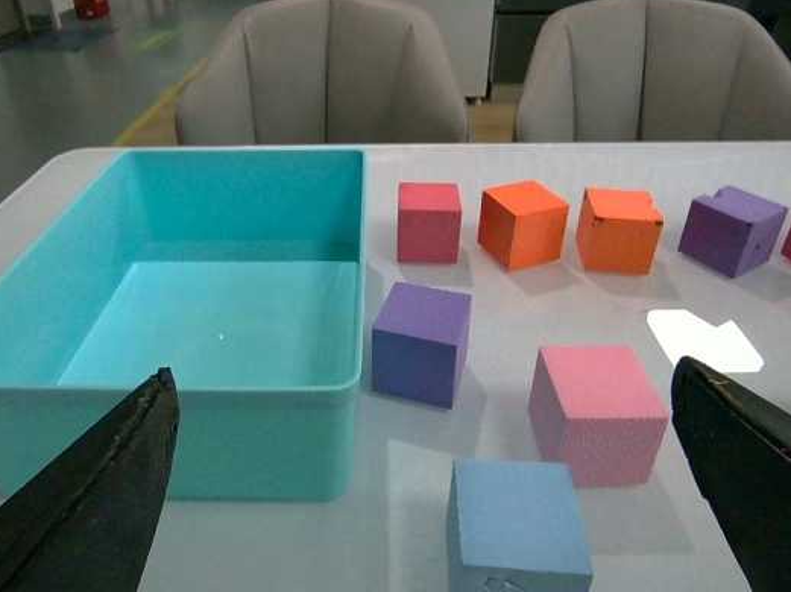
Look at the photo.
- left/right shift for the paler dented block located at (x=519, y=525): 0.07 m to the right.
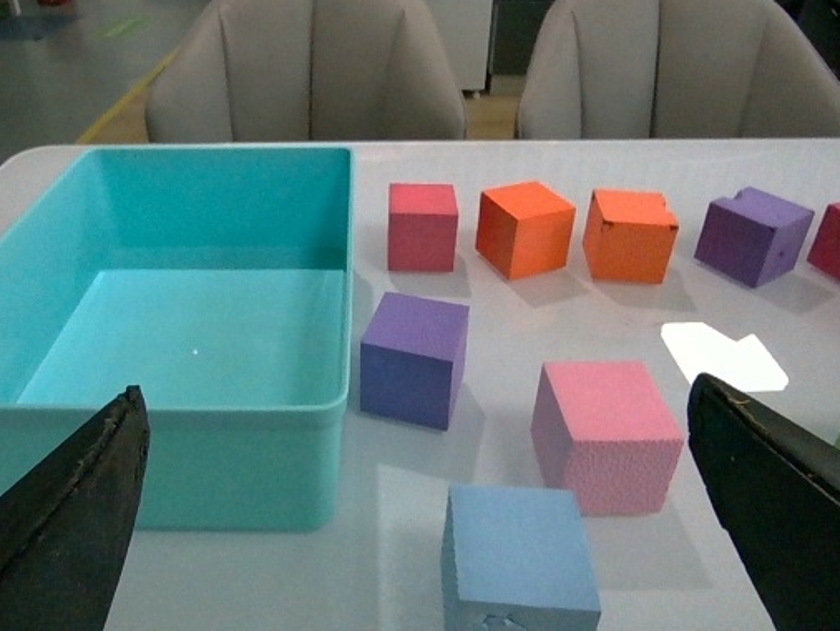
- left/right shift for the paler blue block located at (x=518, y=557): 0.07 m to the right.
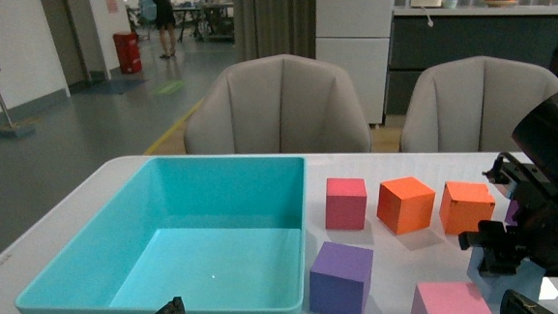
- left/right shift for the steel-blue block located at (x=486, y=282): 0.20 m to the right.
